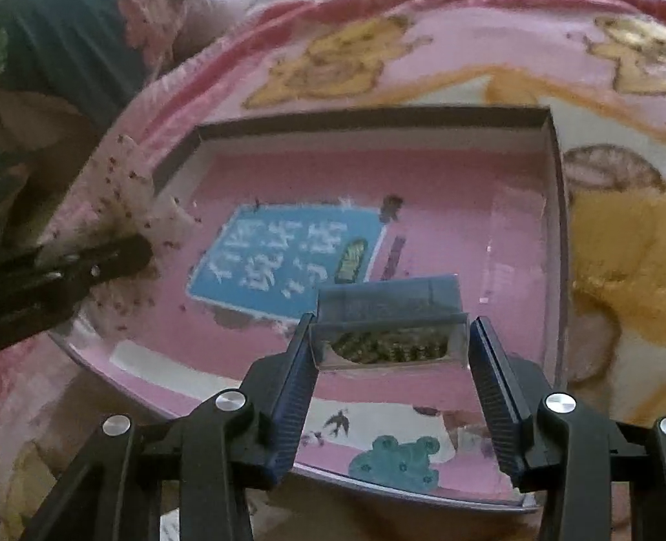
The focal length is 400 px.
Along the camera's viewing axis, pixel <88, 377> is 241 millimeters out.
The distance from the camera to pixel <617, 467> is 58 millimeters.
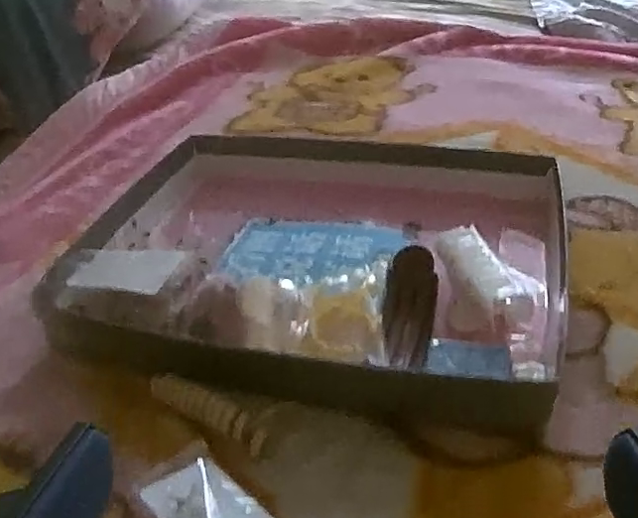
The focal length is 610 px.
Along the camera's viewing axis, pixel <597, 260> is 377 millimeters out.
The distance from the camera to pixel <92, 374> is 338 millimeters.
